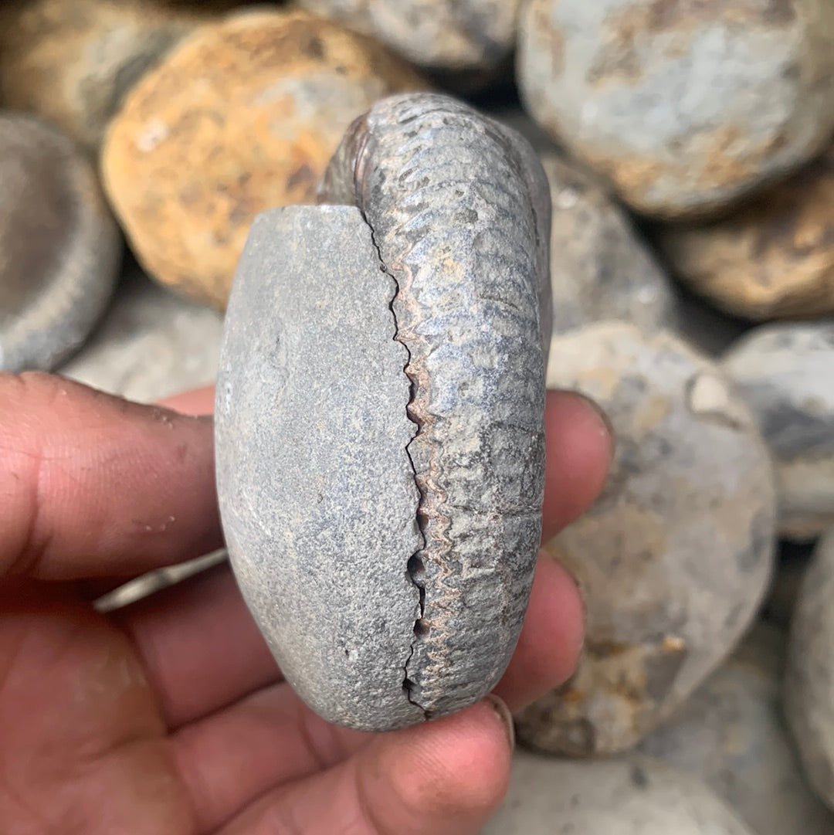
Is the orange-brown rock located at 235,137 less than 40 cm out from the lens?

Yes.

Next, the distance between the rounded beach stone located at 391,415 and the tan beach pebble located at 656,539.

Roughly 7.7 cm.

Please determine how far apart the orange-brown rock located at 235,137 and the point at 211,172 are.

~0.8 cm

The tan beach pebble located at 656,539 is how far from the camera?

It's 19.2 cm away.

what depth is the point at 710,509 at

I'd say 19.3 cm.

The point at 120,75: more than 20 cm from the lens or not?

Yes.

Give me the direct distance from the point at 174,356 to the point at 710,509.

I'd say 11.6 cm.

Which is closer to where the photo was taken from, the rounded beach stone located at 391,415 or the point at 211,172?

The rounded beach stone located at 391,415 is closer.

